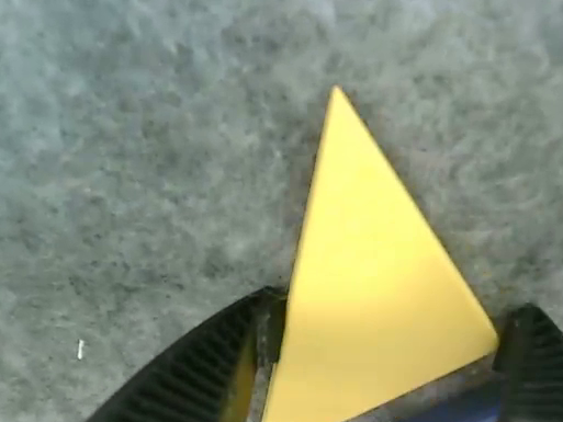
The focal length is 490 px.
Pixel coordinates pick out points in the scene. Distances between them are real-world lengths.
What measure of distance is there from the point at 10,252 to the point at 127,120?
1.71 inches

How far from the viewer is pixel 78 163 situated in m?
0.103

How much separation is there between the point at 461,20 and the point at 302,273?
0.056 m

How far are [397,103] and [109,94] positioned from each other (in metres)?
0.054

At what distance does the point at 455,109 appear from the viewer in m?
0.092

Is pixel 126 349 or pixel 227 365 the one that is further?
pixel 126 349

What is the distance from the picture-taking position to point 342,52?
0.291ft

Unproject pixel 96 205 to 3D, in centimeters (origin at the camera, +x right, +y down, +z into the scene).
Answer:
(-3.9, -0.1, 10.7)

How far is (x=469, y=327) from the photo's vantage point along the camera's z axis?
4.16 inches

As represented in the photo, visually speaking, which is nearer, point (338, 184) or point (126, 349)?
point (338, 184)

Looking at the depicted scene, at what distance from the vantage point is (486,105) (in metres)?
0.091

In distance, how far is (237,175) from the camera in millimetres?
101

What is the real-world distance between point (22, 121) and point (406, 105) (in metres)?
0.073

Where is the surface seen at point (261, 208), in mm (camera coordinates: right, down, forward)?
(-4, 0, 104)

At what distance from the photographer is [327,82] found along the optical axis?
0.091 metres

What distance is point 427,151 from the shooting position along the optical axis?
0.313 ft

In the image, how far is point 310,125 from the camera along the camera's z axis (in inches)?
3.75

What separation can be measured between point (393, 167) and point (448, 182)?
1.2cm

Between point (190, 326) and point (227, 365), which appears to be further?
point (190, 326)

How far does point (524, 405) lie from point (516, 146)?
48mm

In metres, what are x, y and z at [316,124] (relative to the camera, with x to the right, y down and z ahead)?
(0.007, -0.017, 0.095)
